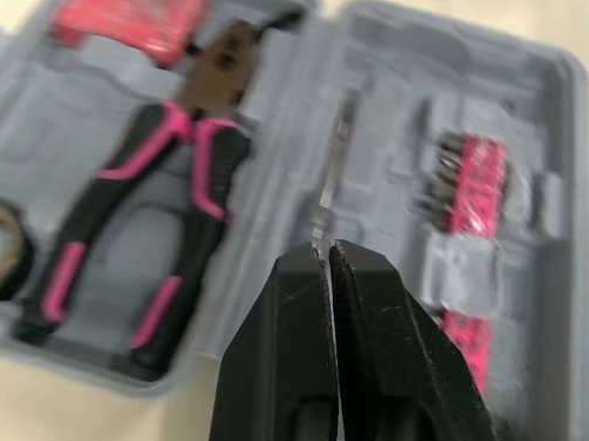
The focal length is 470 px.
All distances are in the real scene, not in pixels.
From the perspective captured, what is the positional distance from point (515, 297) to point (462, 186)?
4.8 centimetres

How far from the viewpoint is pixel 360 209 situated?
0.607 ft

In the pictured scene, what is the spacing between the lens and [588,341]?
164mm

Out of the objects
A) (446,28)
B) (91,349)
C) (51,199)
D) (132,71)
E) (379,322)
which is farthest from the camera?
(446,28)

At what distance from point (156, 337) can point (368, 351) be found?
0.104 meters

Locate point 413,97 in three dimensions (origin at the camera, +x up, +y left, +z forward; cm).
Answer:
(5.8, -5.6, 22.0)

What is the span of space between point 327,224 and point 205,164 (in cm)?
5.2

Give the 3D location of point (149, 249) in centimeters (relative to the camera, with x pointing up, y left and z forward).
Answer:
(-1.1, 5.3, 16.9)

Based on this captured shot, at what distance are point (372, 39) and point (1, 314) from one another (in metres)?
0.196

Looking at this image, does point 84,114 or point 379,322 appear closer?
point 379,322

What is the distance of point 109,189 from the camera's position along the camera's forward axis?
6.72 inches

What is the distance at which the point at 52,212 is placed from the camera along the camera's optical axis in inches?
6.66

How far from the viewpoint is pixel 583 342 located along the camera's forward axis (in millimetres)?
163

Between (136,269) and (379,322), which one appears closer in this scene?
(379,322)

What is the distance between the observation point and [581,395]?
0.155 meters

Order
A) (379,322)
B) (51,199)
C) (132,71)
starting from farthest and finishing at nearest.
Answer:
1. (132,71)
2. (51,199)
3. (379,322)

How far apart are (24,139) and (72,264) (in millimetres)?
65

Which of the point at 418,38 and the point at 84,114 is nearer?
the point at 84,114

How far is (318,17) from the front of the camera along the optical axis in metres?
0.221

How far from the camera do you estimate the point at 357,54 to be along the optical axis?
222mm

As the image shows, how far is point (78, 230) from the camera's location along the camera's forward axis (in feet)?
0.533

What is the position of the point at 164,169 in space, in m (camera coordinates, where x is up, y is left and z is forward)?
(0.021, 0.053, 0.190)

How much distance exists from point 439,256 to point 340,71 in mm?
94
